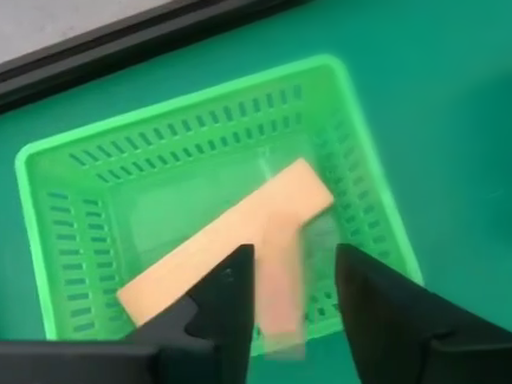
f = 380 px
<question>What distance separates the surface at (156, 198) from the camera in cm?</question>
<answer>The scene depth at the surface at (156, 198) is 21.9 cm.</answer>
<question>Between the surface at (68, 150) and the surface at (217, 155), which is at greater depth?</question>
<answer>Given the surface at (68, 150) and the surface at (217, 155), the farther one from the lens is the surface at (217, 155).</answer>
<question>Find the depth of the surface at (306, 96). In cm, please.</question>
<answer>The photo places the surface at (306, 96) at a depth of 18.3 cm.</answer>
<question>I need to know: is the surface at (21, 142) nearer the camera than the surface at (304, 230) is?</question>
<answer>no</answer>
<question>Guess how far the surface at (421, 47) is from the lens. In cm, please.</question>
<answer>The surface at (421, 47) has a depth from the camera of 22.6 cm.</answer>
